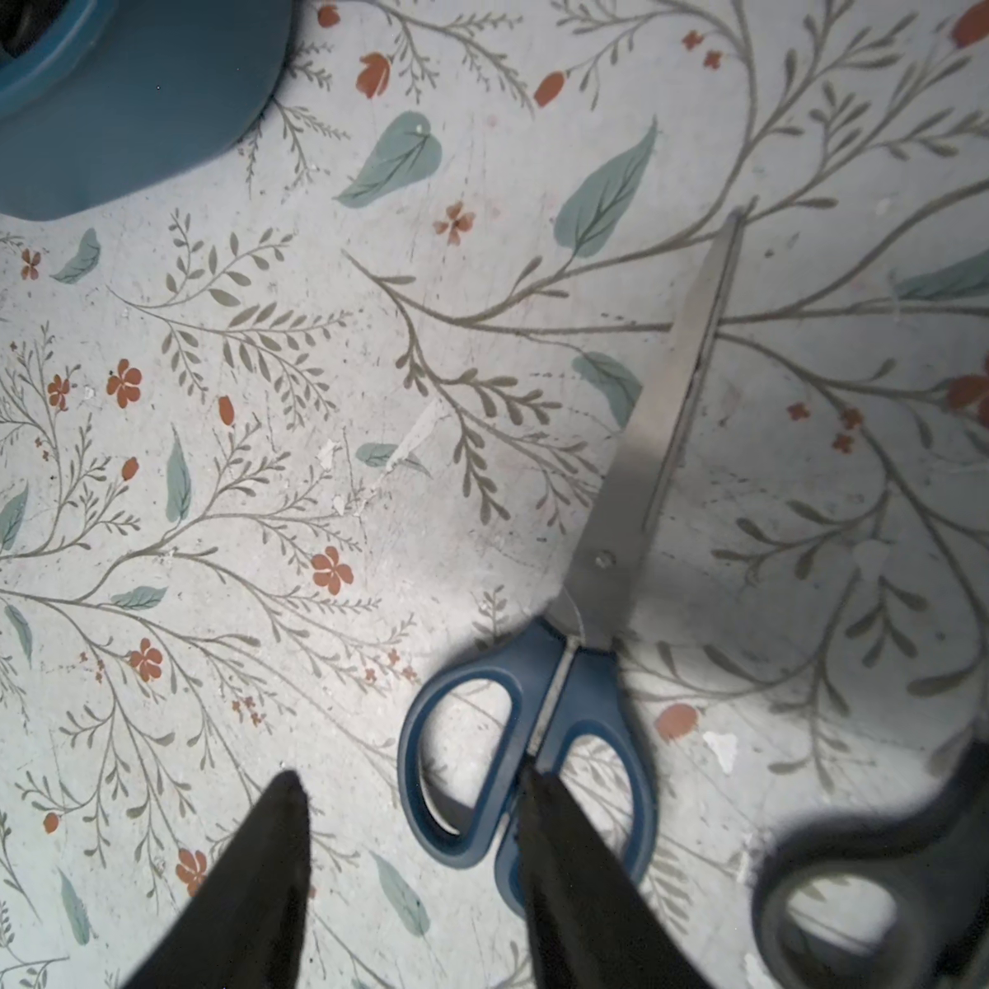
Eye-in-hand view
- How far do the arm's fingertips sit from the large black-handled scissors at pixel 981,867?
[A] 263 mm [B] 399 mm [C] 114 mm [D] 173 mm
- [C] 114 mm
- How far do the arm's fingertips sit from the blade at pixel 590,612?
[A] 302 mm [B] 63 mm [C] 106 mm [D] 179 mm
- [B] 63 mm
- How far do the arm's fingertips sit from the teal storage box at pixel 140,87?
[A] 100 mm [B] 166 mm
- [B] 166 mm
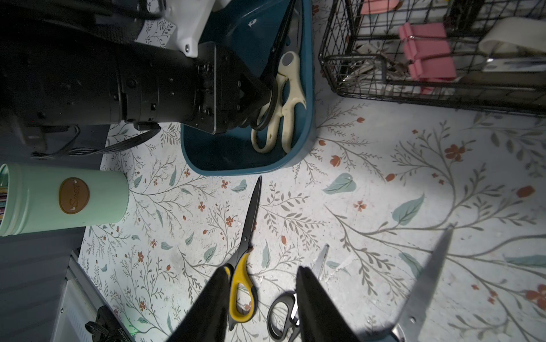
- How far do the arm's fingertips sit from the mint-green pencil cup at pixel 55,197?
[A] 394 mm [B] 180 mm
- [A] 394 mm
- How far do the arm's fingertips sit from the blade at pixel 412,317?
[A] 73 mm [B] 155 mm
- [B] 155 mm
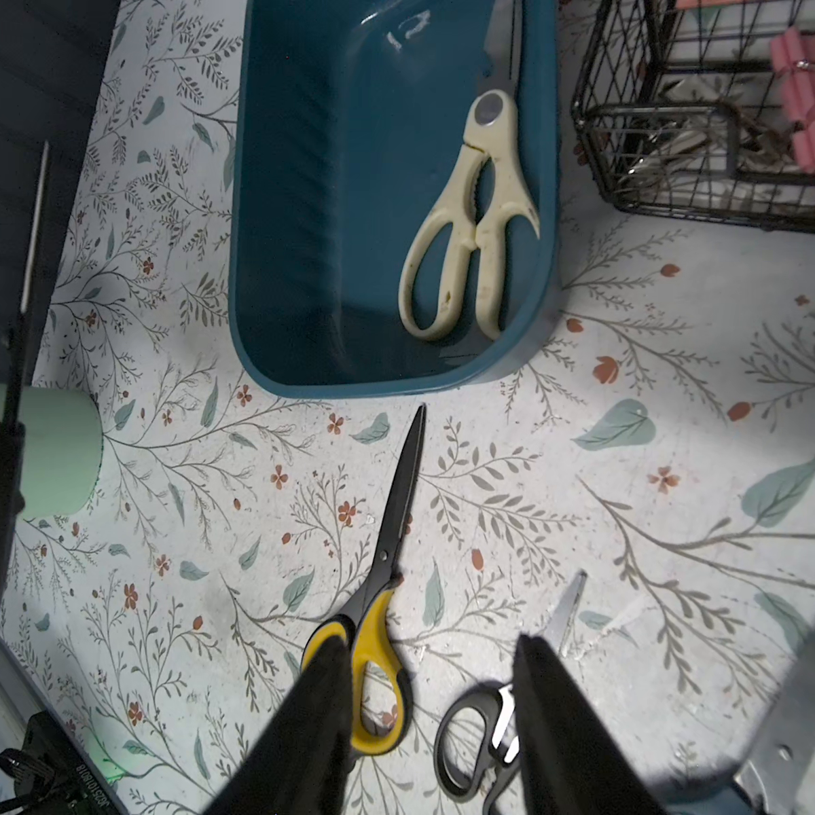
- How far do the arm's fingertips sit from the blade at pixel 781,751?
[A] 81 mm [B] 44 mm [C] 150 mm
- [C] 150 mm
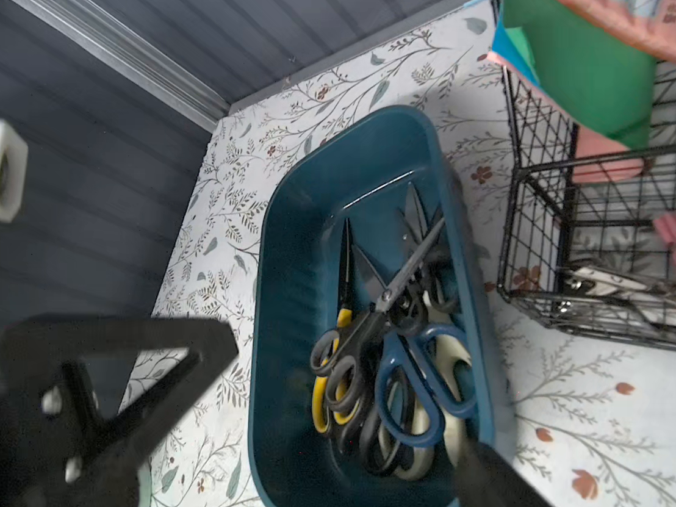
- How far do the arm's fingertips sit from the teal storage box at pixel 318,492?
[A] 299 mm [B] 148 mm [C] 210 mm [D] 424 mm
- [C] 210 mm
